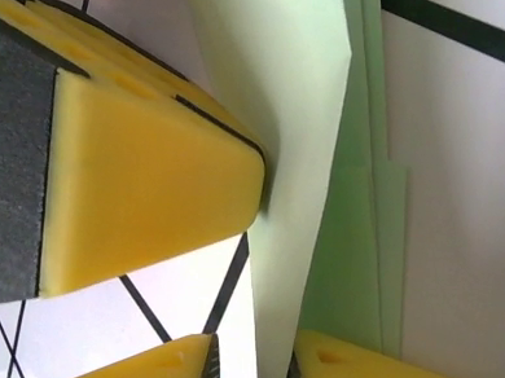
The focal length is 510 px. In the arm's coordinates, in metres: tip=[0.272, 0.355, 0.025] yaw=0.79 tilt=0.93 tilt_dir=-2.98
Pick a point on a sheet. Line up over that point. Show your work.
Sheet: pixel (266, 9)
Spot straight below the gripper: (263, 354)
Gap right in the picture ≈ 0.000 m
Gap up in the picture ≈ 0.065 m
Picture right, in the arm's axes = (cos(yaw), sin(yaw)) = (cos(0.79), sin(0.79)) = (0.704, 0.710)
Picture up, in the arm's axes = (-sin(yaw), cos(yaw)) = (-0.710, 0.704)
Move = gap right · picture right + gap up · picture up = 0.000 · (0.704, 0.710) + 0.065 · (-0.710, 0.704) = (-0.046, 0.046) m
Target = tip + move = (0.272, 0.355) + (-0.046, 0.046) = (0.226, 0.401) m
Distance to move = √((-0.046)² + 0.046²) = 0.065 m
Already lined up (within 0.02 m)? 0.065 ≥ 0.02, so no
